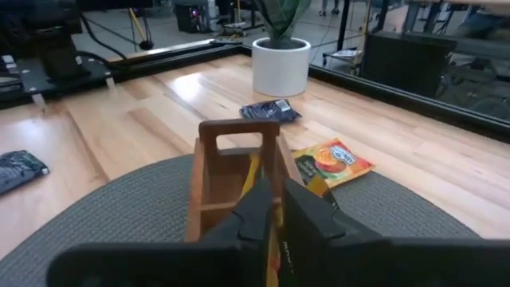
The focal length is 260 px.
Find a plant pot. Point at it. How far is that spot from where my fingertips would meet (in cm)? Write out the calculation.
Where the fingertips would meet: at (278, 189), depth ~ 10.9 cm
Plant pot: at (279, 64), depth ~ 39.5 cm
Ahead = object depth - fingertip depth = 39.5 - 10.9 = 28.6 cm
Right of the fingertips ~ 3.0 cm
Down from the fingertips ~ -14.1 cm
Total distance = sqrt(ahead**2 + right**2 + down**2) = sqrt(28.6**2 + 3.0**2 + (-14.1)**2) = 32.0 cm
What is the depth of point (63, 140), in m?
0.317
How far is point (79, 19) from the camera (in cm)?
41.1
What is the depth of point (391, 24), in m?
2.881
